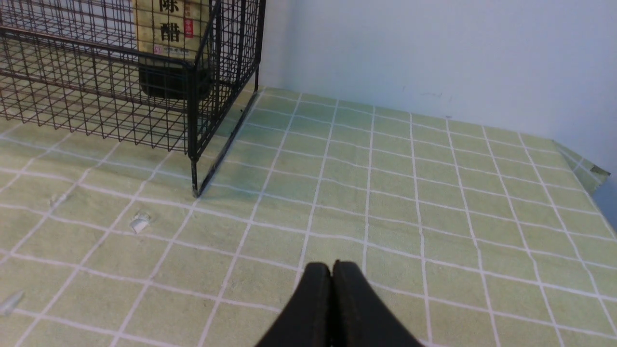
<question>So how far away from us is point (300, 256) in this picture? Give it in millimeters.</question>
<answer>348</answer>
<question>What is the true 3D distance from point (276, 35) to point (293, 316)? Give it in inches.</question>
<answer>20.2</answer>
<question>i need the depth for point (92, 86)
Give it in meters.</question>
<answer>0.510</answer>
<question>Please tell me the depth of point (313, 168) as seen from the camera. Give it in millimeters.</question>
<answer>452</answer>
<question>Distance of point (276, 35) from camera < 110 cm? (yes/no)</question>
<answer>yes</answer>
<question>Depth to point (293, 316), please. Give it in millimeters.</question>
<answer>86</answer>
